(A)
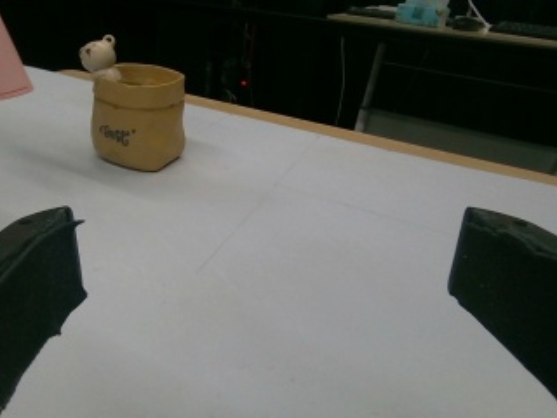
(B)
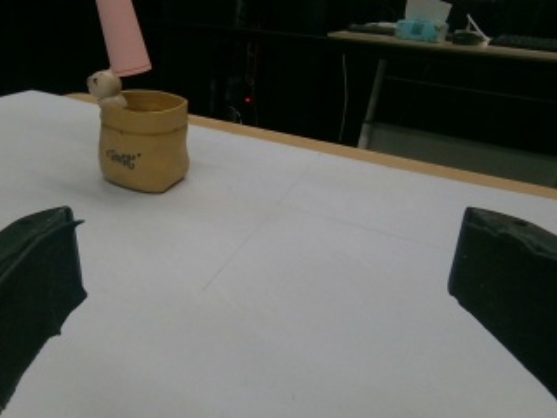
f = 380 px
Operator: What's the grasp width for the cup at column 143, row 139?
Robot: From the image, the width of the cup at column 143, row 139 is estimated at 7.5 centimetres.
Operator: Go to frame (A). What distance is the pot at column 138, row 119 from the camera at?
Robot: The pot at column 138, row 119 lies at roughly 30.7 centimetres from the camera.
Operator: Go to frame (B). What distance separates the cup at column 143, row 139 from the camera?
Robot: Measured from the camera, the cup at column 143, row 139 is 31.9 centimetres away.
